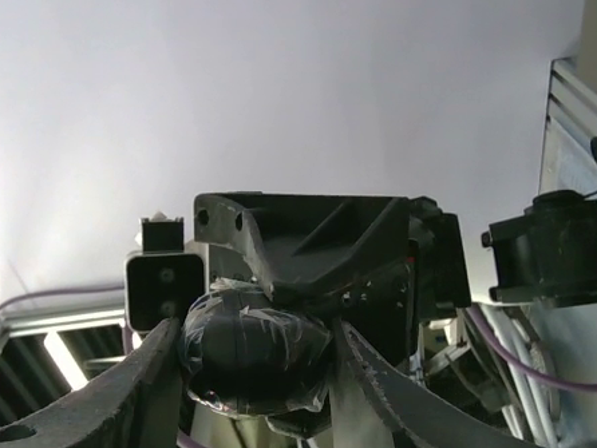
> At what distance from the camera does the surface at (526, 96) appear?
68.6 cm
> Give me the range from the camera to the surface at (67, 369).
288.8 cm
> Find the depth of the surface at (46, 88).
66.2 cm
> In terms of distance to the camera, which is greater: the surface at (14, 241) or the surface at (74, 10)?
the surface at (14, 241)
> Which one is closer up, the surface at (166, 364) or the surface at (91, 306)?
the surface at (166, 364)
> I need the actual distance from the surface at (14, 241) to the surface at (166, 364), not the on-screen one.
81.0 cm
